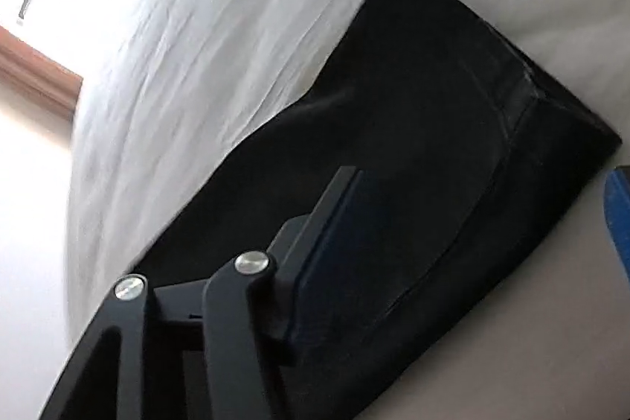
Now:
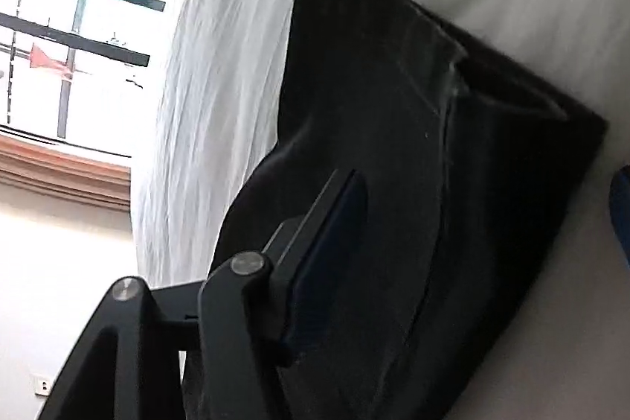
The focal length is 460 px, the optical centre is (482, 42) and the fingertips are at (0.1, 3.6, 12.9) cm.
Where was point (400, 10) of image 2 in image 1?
[475, 24]
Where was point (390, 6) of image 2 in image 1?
[465, 18]
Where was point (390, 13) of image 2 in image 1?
[464, 23]
